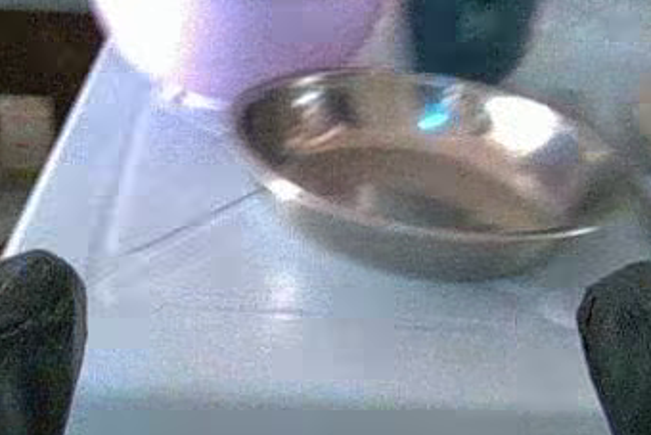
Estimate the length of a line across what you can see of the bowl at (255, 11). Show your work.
True size ~ 12.1 cm
Endpoints: (94, 11), (380, 11)
Size in the image = 380 - 94 = 286 px
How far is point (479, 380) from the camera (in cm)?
19.4
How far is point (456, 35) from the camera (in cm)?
35.7
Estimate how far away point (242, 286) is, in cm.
22.5
